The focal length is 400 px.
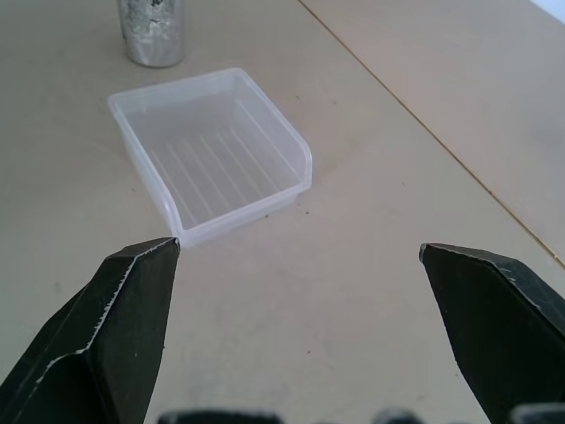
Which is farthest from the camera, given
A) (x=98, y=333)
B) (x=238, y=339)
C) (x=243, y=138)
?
(x=243, y=138)

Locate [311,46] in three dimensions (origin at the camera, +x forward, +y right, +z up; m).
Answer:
(0.414, 0.030, 0.173)

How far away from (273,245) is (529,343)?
203mm

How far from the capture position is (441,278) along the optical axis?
0.310 feet

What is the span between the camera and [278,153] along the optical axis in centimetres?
30.2

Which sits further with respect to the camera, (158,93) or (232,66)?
(232,66)

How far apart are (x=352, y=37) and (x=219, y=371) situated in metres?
0.383

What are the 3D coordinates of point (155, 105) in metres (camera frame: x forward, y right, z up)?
(0.273, -0.089, 0.075)

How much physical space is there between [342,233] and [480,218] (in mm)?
123

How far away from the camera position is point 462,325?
8.6 cm

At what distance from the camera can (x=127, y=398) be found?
67mm

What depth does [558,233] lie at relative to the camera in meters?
0.331

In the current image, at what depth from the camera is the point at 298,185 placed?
26.8cm

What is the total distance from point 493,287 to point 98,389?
7.1cm

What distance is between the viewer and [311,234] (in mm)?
276

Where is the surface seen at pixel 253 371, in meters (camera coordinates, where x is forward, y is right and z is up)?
(0.213, -0.016, -0.087)

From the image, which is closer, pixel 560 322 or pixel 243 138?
pixel 560 322

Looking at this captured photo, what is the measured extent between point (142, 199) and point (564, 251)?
0.328 meters

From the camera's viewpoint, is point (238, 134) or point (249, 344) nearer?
point (249, 344)

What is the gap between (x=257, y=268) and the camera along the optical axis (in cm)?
25.1

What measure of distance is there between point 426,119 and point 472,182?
79 mm

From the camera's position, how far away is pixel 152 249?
0.277 ft

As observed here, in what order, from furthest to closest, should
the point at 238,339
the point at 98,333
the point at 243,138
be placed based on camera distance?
the point at 243,138 → the point at 238,339 → the point at 98,333
